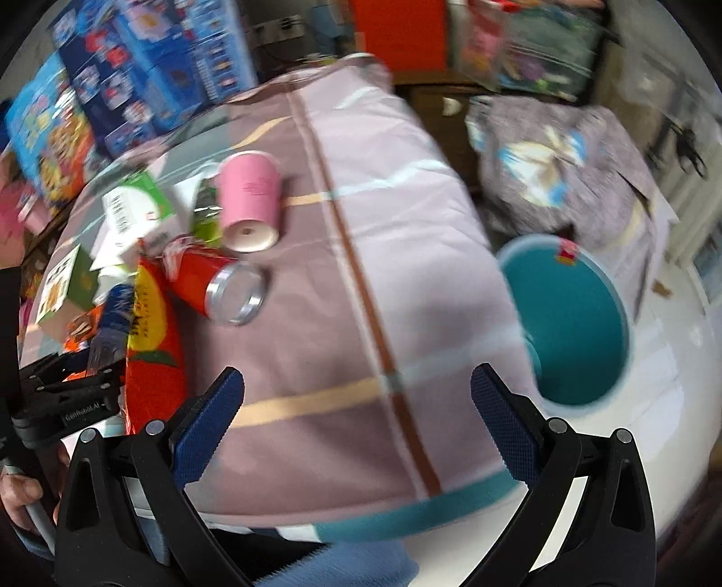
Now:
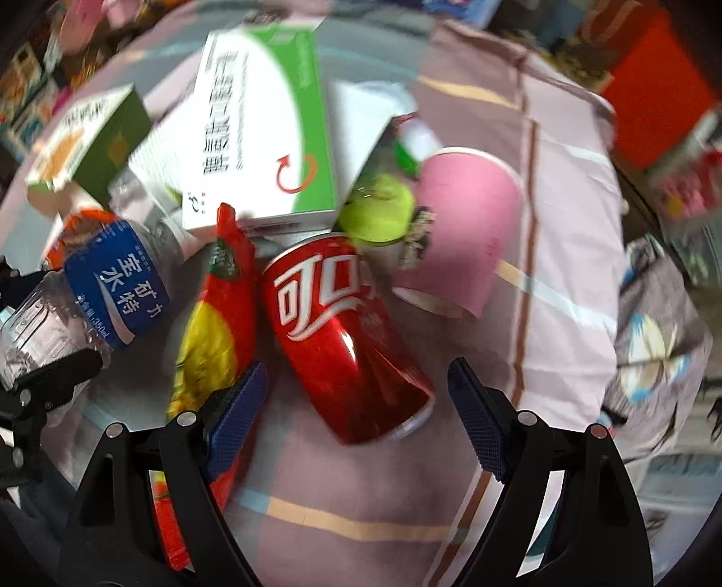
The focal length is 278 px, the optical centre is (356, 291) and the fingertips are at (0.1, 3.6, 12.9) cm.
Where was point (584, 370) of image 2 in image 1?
[419, 204]
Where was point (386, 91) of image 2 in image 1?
[203, 171]
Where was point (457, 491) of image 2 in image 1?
[350, 341]
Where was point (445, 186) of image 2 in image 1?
[224, 184]
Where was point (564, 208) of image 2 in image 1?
[346, 138]
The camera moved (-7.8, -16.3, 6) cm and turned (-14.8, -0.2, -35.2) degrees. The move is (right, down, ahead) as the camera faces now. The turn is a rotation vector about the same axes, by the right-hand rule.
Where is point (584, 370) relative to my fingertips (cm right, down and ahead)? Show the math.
Match in image 1: (419, 204)
Lens distortion: too large to triangulate
Estimated depth ≈ 17.5 cm
Right of the camera ≈ 19.9 cm
Down from the camera ≈ 6.9 cm
From the fingertips = (right, down, depth) - fingertips = (19.9, 6.9, 17.5) - (0.1, 3.6, 12.9) = (19.8, 3.3, 4.6) cm
Between the fingers? no
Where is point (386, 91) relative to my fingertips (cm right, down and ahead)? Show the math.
Match in image 1: (203, 171)
Lens distortion: too large to triangulate
Estimated depth ≈ 20.4 cm
Right of the camera ≈ 2.7 cm
Down from the camera ≈ -18.1 cm
From the fingertips = (right, down, depth) - fingertips = (2.7, -18.1, 20.4) - (0.1, 3.6, 12.9) = (2.6, -21.7, 7.5) cm
Between the fingers? no
